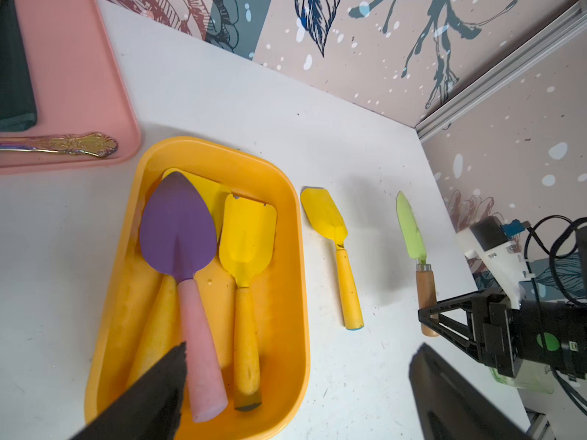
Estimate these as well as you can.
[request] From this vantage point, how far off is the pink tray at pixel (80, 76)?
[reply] about 27.6 cm
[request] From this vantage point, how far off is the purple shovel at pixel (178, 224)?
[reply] about 25.4 cm
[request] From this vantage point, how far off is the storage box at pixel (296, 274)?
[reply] about 26.7 cm
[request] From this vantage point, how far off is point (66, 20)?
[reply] about 28.9 cm
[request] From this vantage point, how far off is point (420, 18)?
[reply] about 49.0 cm
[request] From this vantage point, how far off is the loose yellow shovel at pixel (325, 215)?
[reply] about 36.5 cm
